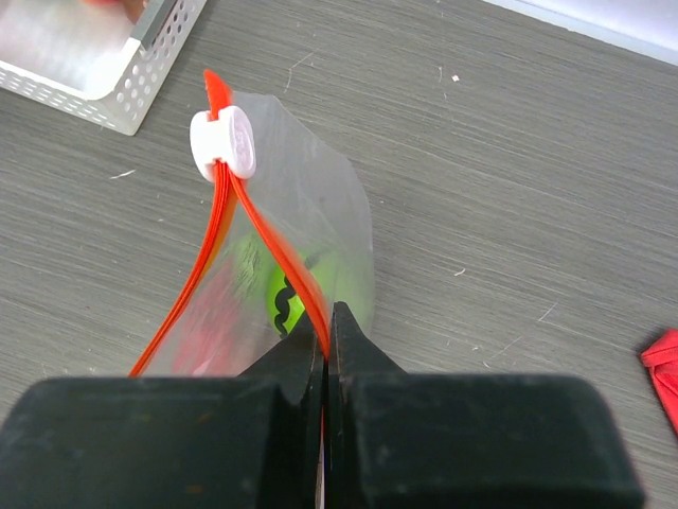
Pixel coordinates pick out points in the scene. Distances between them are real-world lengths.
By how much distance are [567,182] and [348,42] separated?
274 mm

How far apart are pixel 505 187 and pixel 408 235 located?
0.115m

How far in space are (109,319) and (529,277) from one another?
399 millimetres

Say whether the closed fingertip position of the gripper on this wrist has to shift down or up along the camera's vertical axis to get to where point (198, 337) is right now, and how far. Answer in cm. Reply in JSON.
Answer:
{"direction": "down", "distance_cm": 3.2}

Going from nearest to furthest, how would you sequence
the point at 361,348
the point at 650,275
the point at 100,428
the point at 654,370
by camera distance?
1. the point at 100,428
2. the point at 361,348
3. the point at 654,370
4. the point at 650,275

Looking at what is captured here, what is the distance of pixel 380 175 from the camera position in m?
0.418

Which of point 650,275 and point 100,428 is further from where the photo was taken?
point 650,275

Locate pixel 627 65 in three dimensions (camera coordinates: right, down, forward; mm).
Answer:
(326, -215, 456)

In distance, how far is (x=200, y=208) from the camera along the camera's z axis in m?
0.403

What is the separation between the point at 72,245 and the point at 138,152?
0.109 metres

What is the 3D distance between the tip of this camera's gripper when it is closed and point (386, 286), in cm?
25.3

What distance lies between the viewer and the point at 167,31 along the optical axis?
1.270ft

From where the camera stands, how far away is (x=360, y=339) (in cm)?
10.4

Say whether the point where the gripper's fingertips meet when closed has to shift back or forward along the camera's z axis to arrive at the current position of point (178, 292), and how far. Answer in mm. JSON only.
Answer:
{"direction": "forward", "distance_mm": 238}

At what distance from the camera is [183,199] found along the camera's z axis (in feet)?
1.326

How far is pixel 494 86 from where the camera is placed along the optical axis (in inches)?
17.46

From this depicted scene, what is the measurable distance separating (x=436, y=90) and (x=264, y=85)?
18.2cm

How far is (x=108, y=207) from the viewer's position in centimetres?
40.0

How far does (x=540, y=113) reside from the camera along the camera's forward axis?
440 mm

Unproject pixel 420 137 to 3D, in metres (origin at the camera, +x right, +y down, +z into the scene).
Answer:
(0.089, -0.126, 0.428)

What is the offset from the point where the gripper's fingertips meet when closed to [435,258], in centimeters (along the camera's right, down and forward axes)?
(10.2, -1.9, 25.5)

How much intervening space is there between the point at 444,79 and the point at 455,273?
0.210 meters

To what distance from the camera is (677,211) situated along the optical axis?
425mm

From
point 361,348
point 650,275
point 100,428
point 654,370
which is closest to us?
point 100,428

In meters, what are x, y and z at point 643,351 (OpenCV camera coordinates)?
(0.299, 0.089, 0.396)

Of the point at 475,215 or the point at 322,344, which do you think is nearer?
the point at 322,344

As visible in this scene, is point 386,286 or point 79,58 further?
point 79,58
